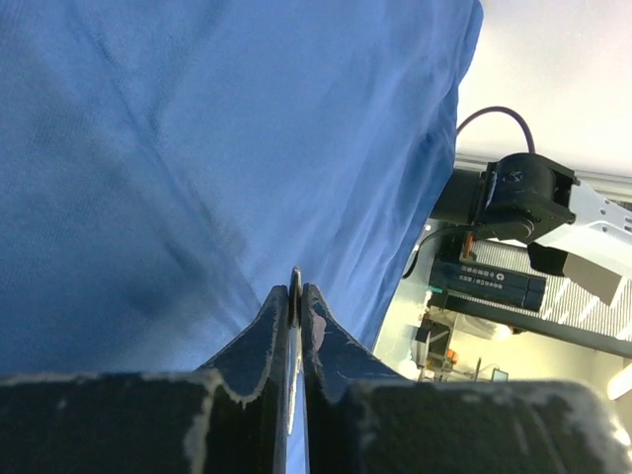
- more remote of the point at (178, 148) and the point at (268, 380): the point at (178, 148)
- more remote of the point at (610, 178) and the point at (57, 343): the point at (610, 178)
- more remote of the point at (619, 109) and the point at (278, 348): the point at (619, 109)
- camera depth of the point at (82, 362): 4.0 in
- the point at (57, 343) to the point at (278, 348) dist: 2.0 in
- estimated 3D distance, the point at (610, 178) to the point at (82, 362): 36.1 in
